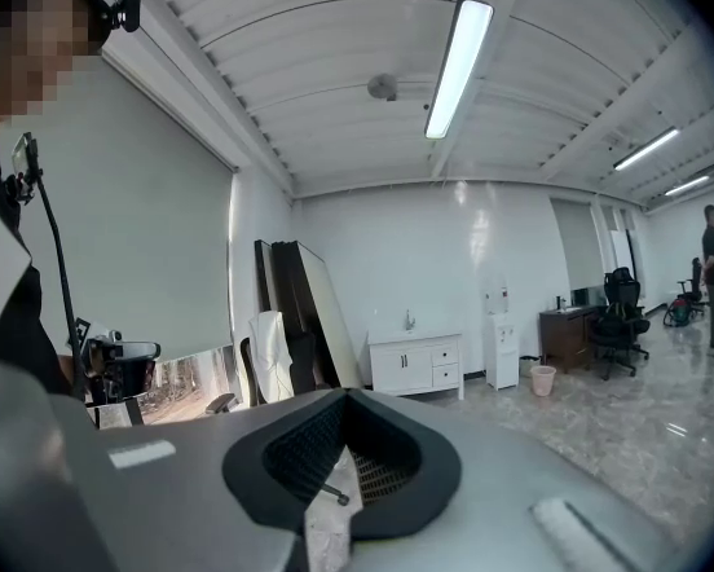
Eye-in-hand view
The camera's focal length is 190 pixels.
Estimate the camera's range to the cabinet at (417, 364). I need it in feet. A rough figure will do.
6 ft
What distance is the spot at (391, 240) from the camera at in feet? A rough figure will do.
8 ft
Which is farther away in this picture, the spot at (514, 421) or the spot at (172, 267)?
the spot at (514, 421)
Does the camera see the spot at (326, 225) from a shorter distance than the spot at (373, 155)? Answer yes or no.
no
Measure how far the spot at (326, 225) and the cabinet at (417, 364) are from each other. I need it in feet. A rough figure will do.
7 ft
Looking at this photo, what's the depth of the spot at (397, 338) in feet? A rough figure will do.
6 ft
